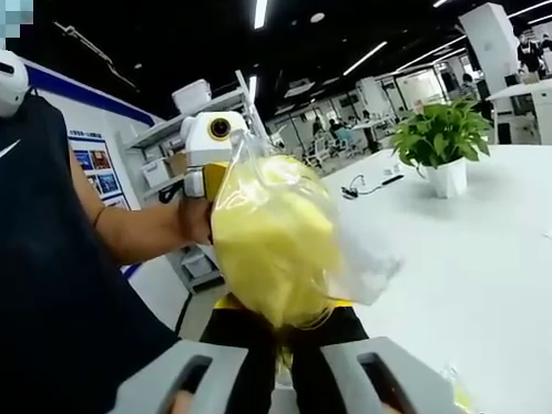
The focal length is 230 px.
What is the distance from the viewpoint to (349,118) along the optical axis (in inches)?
221.19

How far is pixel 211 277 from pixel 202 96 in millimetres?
2004

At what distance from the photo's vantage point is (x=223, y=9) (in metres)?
1.880

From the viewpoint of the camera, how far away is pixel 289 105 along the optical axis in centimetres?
563.5

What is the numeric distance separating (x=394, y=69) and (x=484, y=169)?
584.7cm

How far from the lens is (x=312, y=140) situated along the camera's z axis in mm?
5688

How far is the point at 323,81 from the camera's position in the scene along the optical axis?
545.5 centimetres

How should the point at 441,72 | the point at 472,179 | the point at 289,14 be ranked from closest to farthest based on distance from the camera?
the point at 472,179
the point at 289,14
the point at 441,72

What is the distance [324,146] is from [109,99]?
4.856 meters

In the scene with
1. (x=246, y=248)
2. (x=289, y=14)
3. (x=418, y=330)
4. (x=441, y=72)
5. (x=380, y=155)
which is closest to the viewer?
(x=246, y=248)

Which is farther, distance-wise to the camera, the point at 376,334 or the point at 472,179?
the point at 472,179

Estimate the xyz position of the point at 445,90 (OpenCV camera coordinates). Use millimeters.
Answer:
(4234, -2800, 4137)

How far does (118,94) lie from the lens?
2.190m

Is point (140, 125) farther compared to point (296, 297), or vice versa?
point (140, 125)

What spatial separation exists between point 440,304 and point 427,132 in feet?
1.656

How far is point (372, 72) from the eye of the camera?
518.0cm

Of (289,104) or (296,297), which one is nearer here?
(296,297)

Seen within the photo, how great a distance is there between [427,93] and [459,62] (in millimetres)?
1309

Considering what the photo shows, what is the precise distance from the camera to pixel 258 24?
2221mm

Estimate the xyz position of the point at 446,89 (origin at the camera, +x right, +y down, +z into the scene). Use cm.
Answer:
(425.8, -282.3, 410.6)

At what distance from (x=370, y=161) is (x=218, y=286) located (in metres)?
2.063

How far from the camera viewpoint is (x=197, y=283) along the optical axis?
99.21 inches

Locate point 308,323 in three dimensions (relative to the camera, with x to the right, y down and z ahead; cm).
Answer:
(1.2, 4.7, 8.4)
